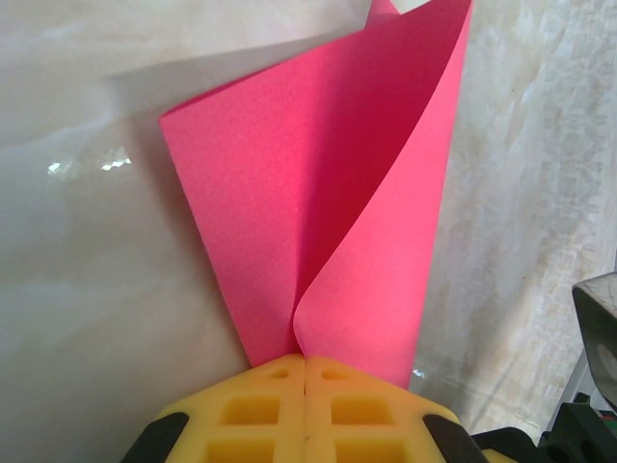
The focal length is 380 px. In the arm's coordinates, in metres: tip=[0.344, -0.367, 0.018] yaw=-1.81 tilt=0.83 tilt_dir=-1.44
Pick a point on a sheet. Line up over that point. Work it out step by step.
Sheet: at (328, 194)
Going straight down, the gripper lands at: (300, 370)
Gap right in the picture ≈ 0.001 m
Gap up in the picture ≈ 0.045 m
Picture right, in the arm's axes = (cos(yaw), sin(yaw)) = (cos(-1.81), sin(-1.81)) = (-0.237, -0.972)
Picture up, in the arm's axes = (-sin(yaw), cos(yaw)) = (0.972, -0.237)
Move = gap right · picture right + gap up · picture up = 0.001 · (-0.237, -0.972) + 0.045 · (0.972, -0.237) = (0.044, -0.012) m
Goal = tip + move = (0.344, -0.367) + (0.044, -0.012) = (0.388, -0.379) m
Length of the move = √(0.044² + (-0.012)²) = 0.046 m
Lined up before the move (within 0.02 m)? 0.046 ≥ 0.02, so no
